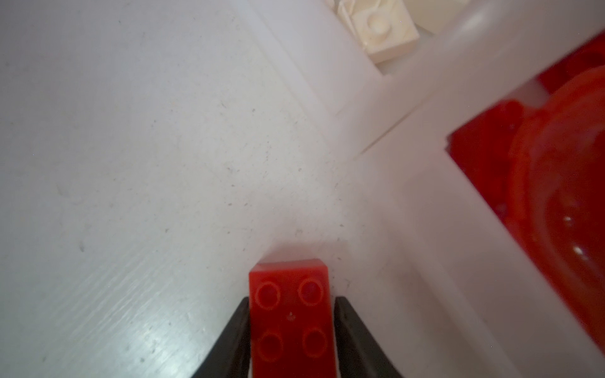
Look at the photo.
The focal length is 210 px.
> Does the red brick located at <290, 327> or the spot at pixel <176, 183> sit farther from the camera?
The spot at pixel <176, 183>.
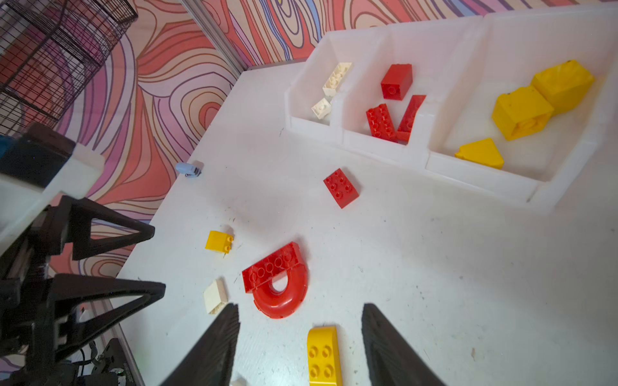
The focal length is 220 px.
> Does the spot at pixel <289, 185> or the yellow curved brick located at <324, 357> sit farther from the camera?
The spot at pixel <289, 185>.
